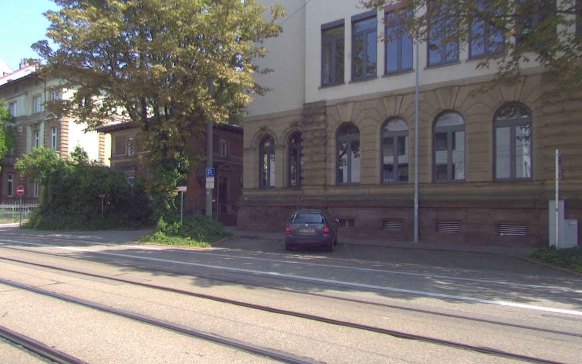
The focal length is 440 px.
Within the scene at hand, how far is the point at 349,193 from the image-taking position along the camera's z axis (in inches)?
822

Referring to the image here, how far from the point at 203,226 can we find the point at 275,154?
698 centimetres

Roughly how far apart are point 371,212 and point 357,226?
876 mm

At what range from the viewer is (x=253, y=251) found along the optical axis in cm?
1517

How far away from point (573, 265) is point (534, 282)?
10.1 feet

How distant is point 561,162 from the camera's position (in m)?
16.6

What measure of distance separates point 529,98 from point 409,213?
598cm

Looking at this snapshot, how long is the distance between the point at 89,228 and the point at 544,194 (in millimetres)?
22394

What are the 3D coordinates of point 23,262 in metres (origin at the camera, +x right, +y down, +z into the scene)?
(-6.52, 1.91, 9.92)

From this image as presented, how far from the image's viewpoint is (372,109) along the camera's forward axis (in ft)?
67.5

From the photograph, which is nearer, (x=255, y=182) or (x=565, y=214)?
(x=565, y=214)

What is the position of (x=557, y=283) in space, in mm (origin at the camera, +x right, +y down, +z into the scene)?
(5279, 1980, 9438)

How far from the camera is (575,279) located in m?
10.2

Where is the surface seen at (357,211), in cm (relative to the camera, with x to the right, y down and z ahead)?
(298, 132, 2052)

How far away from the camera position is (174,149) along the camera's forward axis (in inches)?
728

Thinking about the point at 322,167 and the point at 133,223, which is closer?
the point at 322,167

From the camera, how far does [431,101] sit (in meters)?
19.3

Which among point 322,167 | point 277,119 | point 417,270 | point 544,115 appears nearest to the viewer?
point 417,270

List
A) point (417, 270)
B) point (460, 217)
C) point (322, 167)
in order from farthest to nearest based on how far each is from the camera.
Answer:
point (322, 167) → point (460, 217) → point (417, 270)

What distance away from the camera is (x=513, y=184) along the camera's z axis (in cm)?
1752

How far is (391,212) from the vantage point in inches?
776

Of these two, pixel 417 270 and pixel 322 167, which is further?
pixel 322 167

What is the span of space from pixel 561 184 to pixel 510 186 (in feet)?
5.09
